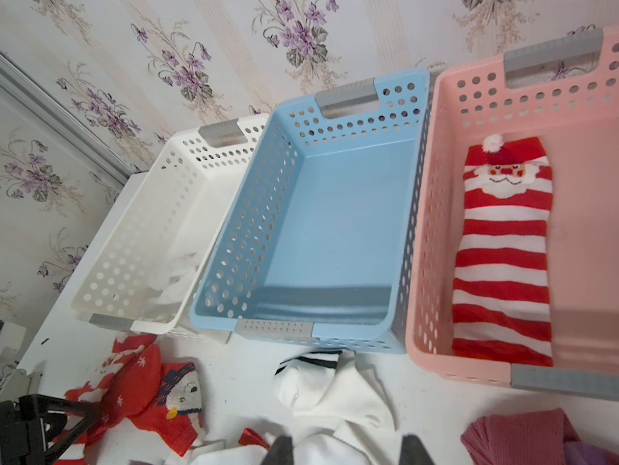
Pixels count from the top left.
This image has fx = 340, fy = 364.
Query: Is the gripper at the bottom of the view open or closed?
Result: It's open.
Query: How far must the end effector move forward until its tips are level with the point at (501, 251)? Answer in a sentence.
Result: The point at (501, 251) is 22.0 centimetres ahead.
Query: The gripper needs to line up with the blue basket at (250, 230); what side-to-side move does that take? Tell me briefly.
Result: 11.0 centimetres left or so.
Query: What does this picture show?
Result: Three plastic baskets in white, blue and pink stand on a white surface against floral wallpaper, with a striped Santa sock in the pink one and more socks lying in front.
Query: how much do we shift the wrist sideways to center the fingers on the point at (501, 251)
Tell me briefly.
Result: Looks like 14.4 centimetres right.
Query: Approach-axis distance from fingertips to the blue basket at (250, 230), please. Answer in a sentence.
Result: It's 31.9 centimetres.
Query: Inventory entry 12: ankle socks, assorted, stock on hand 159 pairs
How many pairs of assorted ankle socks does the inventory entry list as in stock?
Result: The entry lists 159 pairs in stock.
